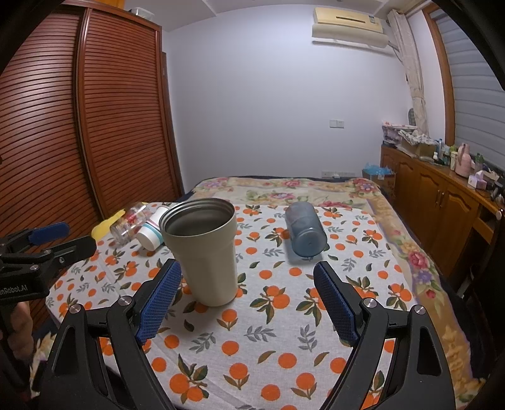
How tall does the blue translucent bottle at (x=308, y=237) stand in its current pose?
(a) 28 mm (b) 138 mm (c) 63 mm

c

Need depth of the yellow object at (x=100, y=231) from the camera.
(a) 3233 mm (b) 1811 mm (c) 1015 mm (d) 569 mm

d

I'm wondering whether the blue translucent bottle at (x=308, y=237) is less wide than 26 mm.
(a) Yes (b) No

b

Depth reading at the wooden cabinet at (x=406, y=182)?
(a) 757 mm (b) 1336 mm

b

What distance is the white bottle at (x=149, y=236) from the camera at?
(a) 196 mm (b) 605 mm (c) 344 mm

c

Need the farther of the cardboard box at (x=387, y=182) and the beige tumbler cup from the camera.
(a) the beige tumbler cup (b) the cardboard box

b

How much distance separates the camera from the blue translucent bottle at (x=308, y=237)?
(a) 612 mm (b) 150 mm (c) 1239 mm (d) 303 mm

d

